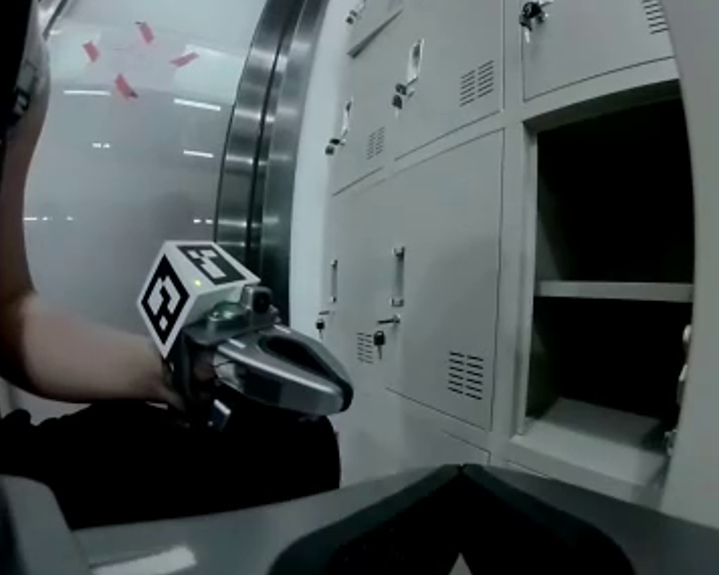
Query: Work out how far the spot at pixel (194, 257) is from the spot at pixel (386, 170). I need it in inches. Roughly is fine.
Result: My estimate is 18 inches.
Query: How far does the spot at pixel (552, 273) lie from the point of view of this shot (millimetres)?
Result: The spot at pixel (552, 273) sits about 354 millimetres away.
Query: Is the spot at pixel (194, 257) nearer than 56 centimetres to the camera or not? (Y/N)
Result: Y.
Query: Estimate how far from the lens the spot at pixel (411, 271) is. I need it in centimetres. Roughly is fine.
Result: Close to 53 centimetres.
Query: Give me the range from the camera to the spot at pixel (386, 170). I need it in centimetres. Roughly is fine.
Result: About 63 centimetres from the camera.
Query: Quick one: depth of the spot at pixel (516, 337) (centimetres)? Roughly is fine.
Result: 33 centimetres or so.
